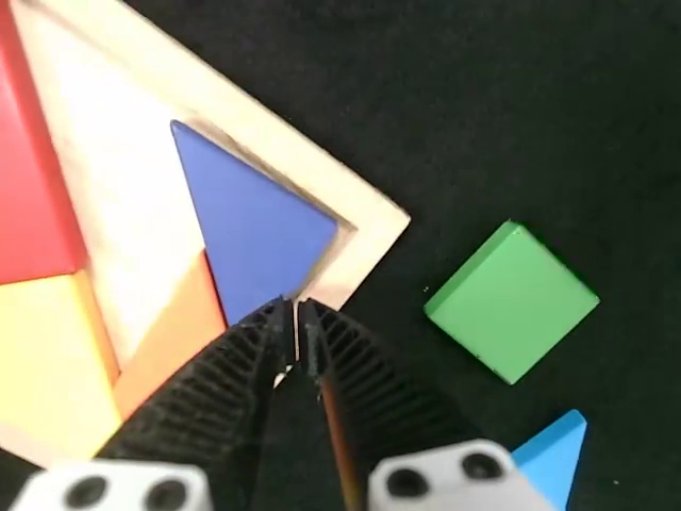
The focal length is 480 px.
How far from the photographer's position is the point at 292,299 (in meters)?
0.134

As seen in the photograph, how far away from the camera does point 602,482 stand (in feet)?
0.552

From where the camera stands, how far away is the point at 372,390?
3.83 inches

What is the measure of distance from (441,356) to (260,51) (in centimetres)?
10.0

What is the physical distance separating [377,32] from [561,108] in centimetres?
5.3

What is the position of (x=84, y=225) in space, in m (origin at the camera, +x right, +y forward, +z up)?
(-0.065, 0.127, 0.006)

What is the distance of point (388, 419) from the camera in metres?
0.089

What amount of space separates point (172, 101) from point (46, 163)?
0.112ft

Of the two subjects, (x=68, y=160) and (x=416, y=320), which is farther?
(x=416, y=320)

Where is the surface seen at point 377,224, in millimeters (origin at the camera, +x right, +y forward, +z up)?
(12, 130, 7)

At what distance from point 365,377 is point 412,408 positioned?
13mm

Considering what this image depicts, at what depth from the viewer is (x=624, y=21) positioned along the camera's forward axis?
12.3 cm

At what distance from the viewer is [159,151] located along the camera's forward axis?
0.123 metres

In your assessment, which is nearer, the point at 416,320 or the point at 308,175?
the point at 308,175

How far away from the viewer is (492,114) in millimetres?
128

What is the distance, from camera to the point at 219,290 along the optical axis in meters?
0.131

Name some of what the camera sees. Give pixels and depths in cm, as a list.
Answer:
- blue triangle (250, 229): 12.7 cm
- green square (511, 301): 13.5 cm
- tray (367, 218): 12.9 cm

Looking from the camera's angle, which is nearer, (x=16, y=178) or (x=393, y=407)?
(x=393, y=407)
